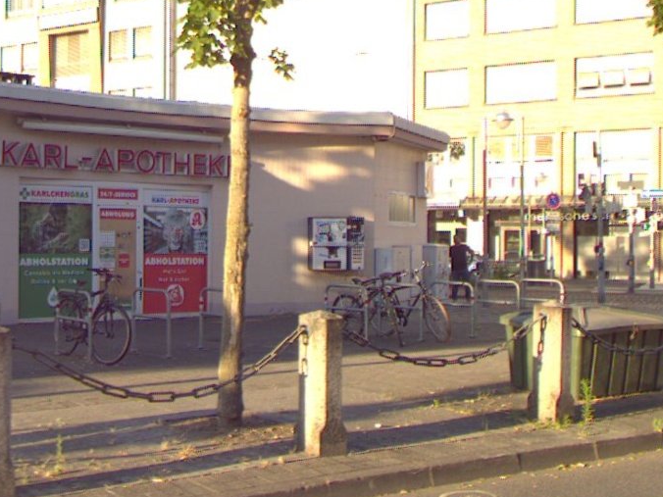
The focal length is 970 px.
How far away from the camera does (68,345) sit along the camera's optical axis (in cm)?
1212

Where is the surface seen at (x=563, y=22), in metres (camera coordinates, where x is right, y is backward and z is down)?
(9.83, -46.17, -9.65)

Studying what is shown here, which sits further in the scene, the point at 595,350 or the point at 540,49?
the point at 540,49

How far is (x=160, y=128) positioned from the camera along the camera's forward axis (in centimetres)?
1805

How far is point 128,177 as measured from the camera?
17901mm

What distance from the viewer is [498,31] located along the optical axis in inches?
1854

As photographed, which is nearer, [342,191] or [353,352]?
[353,352]

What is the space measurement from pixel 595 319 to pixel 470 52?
38108 millimetres

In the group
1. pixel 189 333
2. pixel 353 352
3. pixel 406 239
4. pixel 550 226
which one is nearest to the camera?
pixel 353 352

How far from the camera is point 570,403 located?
981cm

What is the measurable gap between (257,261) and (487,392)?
1008cm

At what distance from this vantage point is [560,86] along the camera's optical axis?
152 ft

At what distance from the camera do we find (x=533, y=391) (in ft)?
31.1

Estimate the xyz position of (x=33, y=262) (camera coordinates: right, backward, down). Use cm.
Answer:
(-522, -1652, 24)

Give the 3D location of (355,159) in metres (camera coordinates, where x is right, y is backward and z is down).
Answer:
(0.44, -20.77, -1.79)

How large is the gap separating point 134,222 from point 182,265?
55.9 inches

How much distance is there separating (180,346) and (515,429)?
17.0 ft

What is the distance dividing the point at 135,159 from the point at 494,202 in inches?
1325

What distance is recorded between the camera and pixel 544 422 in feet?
29.3

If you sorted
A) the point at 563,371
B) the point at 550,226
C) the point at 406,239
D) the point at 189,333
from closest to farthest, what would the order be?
the point at 563,371, the point at 189,333, the point at 406,239, the point at 550,226

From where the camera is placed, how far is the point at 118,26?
5414cm

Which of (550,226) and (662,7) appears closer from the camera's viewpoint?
(662,7)

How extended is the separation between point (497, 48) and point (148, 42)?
18.5 m
